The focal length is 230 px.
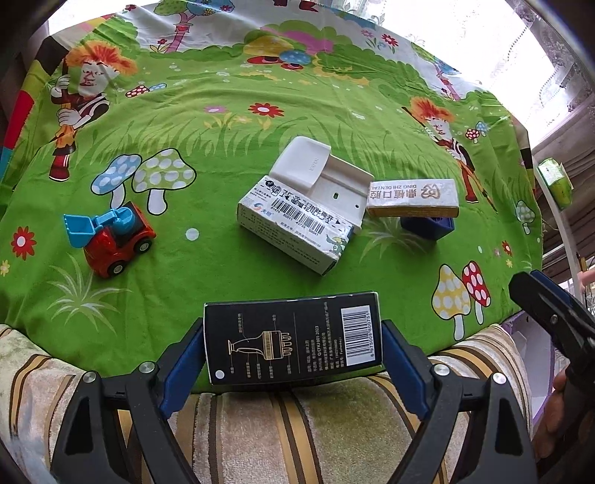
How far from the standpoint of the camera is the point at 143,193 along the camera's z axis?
0.496 ft

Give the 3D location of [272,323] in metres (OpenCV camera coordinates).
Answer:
(-0.009, 0.029, 0.098)

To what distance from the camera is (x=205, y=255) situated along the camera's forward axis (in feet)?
0.484

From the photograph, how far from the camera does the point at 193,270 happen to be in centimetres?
14.2

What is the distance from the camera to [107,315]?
112 millimetres

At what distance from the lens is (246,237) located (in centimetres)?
15.9

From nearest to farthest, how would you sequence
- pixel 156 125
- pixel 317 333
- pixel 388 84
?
pixel 317 333
pixel 156 125
pixel 388 84

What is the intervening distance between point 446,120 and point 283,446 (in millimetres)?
546

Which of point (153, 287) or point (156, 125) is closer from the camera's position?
point (153, 287)

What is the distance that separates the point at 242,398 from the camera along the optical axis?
10.7 centimetres

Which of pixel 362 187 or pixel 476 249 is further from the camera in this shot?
pixel 476 249

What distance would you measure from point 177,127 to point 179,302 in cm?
17.5

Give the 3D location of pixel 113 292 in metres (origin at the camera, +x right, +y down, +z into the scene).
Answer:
(-0.122, 0.024, 0.119)

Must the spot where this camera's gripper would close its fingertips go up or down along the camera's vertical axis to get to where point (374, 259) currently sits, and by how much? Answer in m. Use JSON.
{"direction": "up", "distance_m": 0.033}

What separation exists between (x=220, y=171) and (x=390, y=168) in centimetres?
18.0

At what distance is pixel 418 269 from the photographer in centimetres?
18.4

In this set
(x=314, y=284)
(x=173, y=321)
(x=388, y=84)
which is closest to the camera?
(x=173, y=321)

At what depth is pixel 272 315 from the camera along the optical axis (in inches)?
3.91

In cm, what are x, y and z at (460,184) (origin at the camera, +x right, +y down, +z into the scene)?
(25.2, -11.1, 26.5)

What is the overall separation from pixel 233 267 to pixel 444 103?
21.20 inches

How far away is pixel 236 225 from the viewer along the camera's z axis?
0.161m

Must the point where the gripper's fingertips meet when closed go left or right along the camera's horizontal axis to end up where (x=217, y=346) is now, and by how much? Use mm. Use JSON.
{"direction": "left", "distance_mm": 33}

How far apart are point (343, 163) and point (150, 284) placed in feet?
0.598

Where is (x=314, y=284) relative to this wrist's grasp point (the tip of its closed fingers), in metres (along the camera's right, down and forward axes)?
(0.015, -0.016, 0.027)

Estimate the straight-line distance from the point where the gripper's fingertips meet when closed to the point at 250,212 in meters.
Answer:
0.070

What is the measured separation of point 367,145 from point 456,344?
233 mm

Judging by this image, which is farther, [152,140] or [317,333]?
[152,140]
